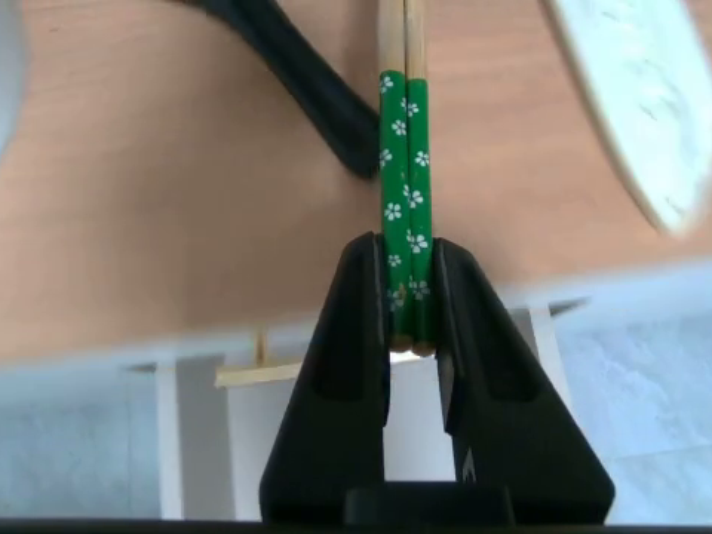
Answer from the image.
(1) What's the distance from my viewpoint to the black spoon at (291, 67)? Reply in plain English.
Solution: Maybe 7.3 inches.
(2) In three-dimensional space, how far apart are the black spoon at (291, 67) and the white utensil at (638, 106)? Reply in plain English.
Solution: They're about 5.2 inches apart.
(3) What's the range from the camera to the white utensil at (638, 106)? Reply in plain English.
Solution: 6.9 inches.
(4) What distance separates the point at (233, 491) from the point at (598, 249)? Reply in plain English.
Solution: Estimated: 19.8 inches.
